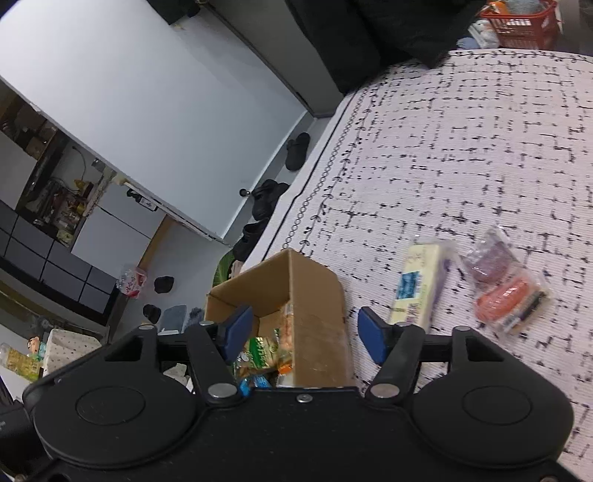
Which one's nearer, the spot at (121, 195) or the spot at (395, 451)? Of the spot at (121, 195) and the spot at (395, 451), the one in front from the camera's view is the spot at (395, 451).
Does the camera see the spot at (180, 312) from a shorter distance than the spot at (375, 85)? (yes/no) no
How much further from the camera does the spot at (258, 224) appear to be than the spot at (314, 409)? Along the optical axis, the spot at (258, 224) is offset behind the spot at (314, 409) by 45.6 inches.
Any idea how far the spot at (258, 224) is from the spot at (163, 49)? distance from the spot at (258, 224) to the spot at (163, 49) is roughly 37.8 inches
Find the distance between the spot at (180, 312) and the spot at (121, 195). The distance from the spot at (180, 312) to the spot at (121, 195) is 47.8 inches.
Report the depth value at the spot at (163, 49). The camera is separated from the spot at (163, 49) by 35.7 inches.
